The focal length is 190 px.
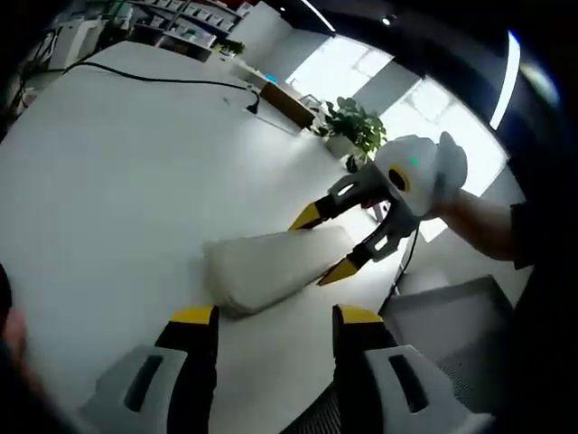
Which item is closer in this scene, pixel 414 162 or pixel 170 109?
pixel 414 162

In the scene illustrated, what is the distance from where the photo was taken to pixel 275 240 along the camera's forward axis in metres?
0.177

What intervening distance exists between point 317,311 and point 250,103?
659 mm

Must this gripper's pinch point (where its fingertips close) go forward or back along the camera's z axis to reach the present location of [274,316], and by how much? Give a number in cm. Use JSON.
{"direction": "forward", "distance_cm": 3.3}

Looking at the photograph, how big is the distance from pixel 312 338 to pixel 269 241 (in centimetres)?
10.9

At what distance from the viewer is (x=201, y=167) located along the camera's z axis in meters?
0.212

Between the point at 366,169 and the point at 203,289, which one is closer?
the point at 203,289

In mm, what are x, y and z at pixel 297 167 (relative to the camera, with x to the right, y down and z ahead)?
(34, -122, 436)

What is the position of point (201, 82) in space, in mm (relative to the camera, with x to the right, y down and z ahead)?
(-196, -329, 342)

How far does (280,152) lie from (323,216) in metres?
0.268

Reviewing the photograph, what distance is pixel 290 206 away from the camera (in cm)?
29.6

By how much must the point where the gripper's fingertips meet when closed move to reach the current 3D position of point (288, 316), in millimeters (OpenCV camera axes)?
(8, 42, 43)

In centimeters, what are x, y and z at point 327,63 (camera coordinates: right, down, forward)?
(93.7, -329.9, 296.8)

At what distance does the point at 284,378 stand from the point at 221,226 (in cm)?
15.3

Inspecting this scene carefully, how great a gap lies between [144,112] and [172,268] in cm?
24.0

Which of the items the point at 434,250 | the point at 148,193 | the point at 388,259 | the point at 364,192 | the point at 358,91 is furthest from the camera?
the point at 358,91

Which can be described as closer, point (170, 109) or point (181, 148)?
point (181, 148)

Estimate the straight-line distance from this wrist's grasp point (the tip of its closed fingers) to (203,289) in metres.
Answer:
0.059

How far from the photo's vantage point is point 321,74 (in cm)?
307.7

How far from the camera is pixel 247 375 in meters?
0.105

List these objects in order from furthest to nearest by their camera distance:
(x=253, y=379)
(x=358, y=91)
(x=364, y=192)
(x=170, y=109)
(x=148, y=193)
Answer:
1. (x=358, y=91)
2. (x=170, y=109)
3. (x=364, y=192)
4. (x=148, y=193)
5. (x=253, y=379)

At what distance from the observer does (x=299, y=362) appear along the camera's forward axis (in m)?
0.139

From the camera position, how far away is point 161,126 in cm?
20.3

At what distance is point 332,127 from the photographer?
0.882 m

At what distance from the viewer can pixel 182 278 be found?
12.5 cm

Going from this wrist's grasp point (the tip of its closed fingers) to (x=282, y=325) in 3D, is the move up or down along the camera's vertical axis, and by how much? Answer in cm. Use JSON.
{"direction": "down", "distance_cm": 4.6}

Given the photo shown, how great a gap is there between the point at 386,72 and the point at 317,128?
9.157 feet
